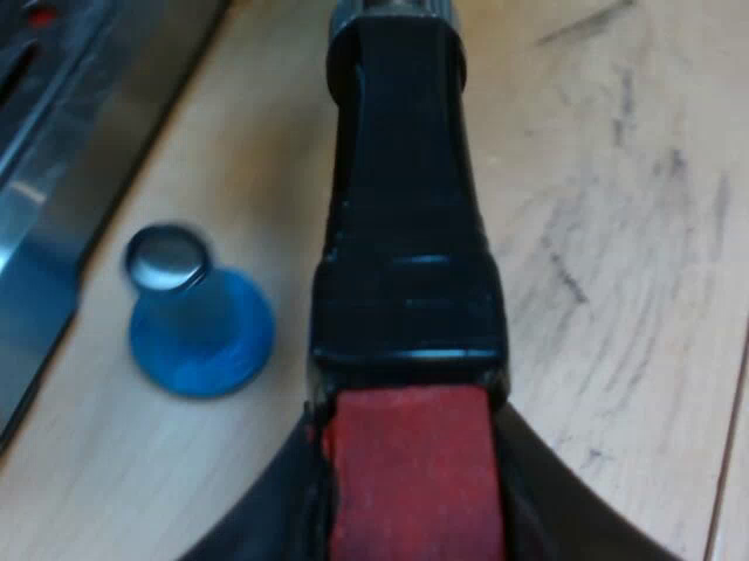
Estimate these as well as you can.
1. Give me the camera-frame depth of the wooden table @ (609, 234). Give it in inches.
11.6 inches.
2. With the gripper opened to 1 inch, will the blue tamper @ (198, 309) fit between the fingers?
No.
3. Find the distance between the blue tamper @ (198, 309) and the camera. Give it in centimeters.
21.2 centimeters.
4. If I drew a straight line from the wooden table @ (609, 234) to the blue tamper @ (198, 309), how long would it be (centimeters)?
17.2 centimeters.
